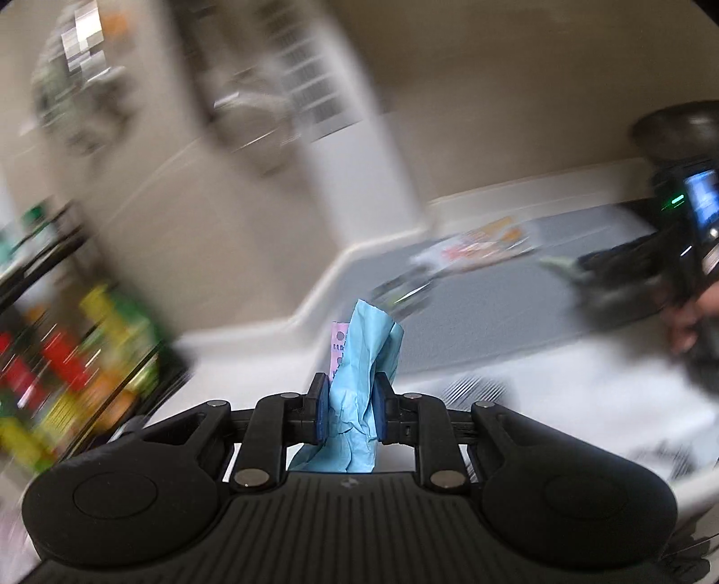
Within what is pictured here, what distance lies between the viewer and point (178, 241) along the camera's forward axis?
0.450 metres

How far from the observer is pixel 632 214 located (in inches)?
16.11

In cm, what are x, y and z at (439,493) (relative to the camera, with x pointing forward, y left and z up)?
(5.6, -1.7, -3.8)

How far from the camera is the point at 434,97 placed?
0.552 meters

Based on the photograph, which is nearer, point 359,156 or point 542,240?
point 542,240

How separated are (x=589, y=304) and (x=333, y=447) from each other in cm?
34.2

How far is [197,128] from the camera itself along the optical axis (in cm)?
34.5

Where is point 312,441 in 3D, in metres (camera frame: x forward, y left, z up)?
(0.101, 0.013, -0.046)

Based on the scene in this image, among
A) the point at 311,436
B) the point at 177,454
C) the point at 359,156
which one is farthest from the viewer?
the point at 359,156

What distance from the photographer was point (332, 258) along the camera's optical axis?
57.6cm

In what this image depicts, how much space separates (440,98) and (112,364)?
78.4 cm

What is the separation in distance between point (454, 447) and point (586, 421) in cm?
21.8

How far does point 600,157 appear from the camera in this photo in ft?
1.631

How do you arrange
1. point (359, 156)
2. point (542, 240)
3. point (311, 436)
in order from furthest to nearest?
point (359, 156), point (542, 240), point (311, 436)

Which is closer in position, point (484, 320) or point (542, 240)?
point (484, 320)

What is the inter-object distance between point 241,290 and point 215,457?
410 millimetres

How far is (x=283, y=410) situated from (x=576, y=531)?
83 mm

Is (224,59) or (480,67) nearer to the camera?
(224,59)

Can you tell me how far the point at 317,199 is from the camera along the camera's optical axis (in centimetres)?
56.2

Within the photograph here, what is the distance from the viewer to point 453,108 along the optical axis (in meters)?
0.552

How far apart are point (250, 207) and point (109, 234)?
1.090 feet

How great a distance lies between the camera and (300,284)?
491mm

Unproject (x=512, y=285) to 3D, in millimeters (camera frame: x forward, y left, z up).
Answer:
(415, -214, 20)
